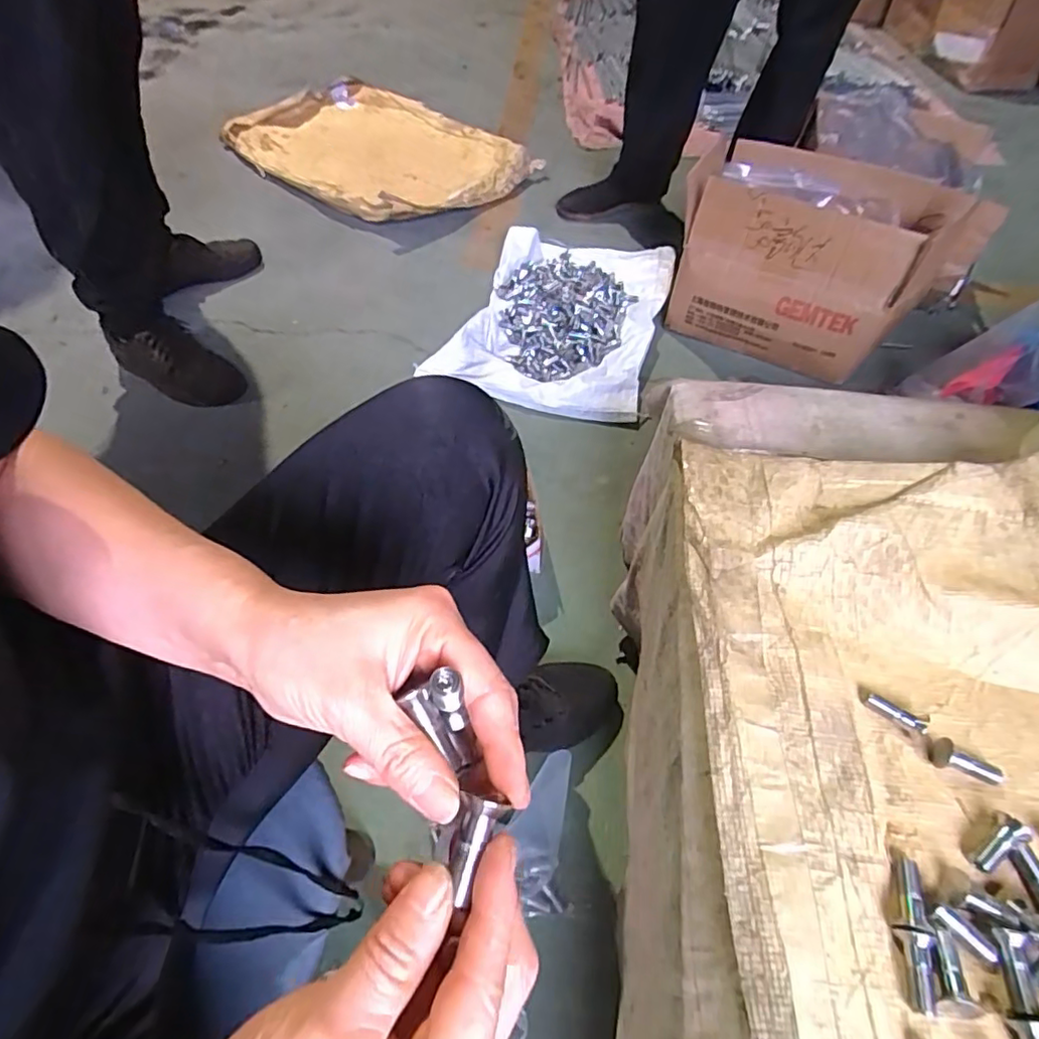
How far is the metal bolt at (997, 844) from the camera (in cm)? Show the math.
Endpoints: (975, 868), (1027, 825)
True span ≈ 3.9 cm
Apparent span = √((1027 − 975)² + (868 − 825)²) = 67 px
Focal length ≈ 590 px
Depth = focal length × true span / apparent span = 590 × 3.9 / 67 = 34.3 cm
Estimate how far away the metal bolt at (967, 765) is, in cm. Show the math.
Endpoints: (930, 748), (1005, 777)
True span ≈ 5.0 cm
Apparent span = √((1005 − 930)² + (777 − 748)²) = 80 px
Depth = focal length × true span / apparent span = 590 × 5.0 / 80 = 36.9 cm
